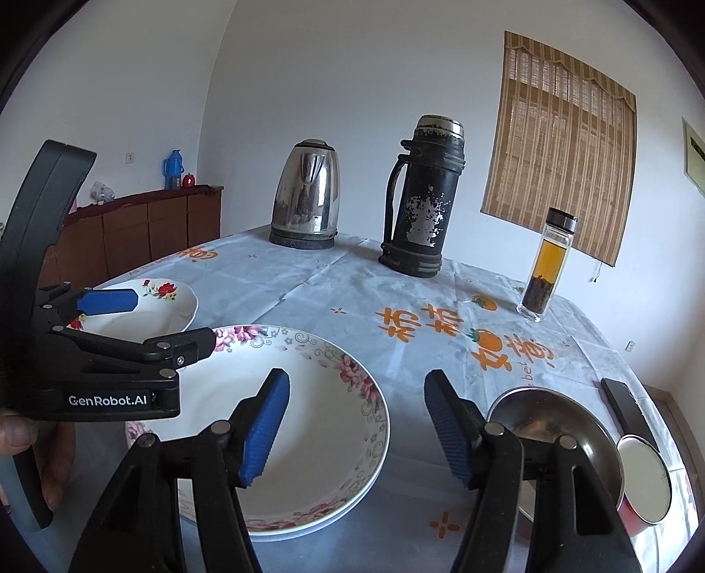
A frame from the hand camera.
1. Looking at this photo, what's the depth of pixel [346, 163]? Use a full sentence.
From the viewpoint of this photo, pixel [346, 163] is 1729mm away.
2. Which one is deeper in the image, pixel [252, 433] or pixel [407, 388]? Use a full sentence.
Between pixel [407, 388] and pixel [252, 433], the object deeper in the scene is pixel [407, 388].
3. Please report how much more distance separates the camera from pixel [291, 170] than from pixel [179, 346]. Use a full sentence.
Pixel [291, 170] is farther from the camera than pixel [179, 346] by 418mm.
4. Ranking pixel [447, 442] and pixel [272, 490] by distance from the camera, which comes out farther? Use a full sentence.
Between pixel [447, 442] and pixel [272, 490], the one lying at greater depth is pixel [272, 490].
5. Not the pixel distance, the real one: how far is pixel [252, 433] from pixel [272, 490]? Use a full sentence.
The estimated distance from pixel [272, 490] to pixel [252, 433] is 93mm.
